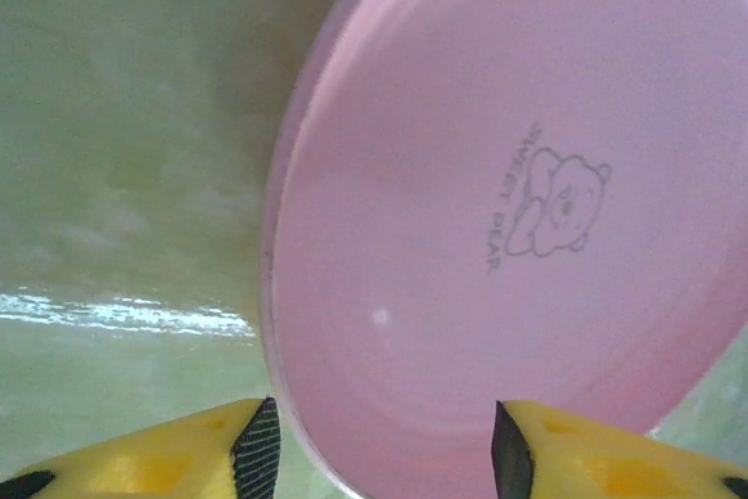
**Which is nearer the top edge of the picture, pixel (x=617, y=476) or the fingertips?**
the fingertips

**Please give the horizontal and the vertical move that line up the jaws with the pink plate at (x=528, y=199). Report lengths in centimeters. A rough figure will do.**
right by 4 cm, up by 1 cm

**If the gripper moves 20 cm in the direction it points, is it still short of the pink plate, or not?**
no

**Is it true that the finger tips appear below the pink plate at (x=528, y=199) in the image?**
yes

